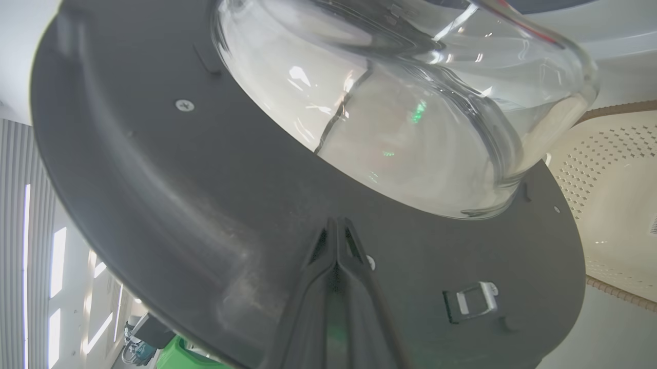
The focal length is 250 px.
* **sensor-to-point (603, 332) distance:** 398 mm
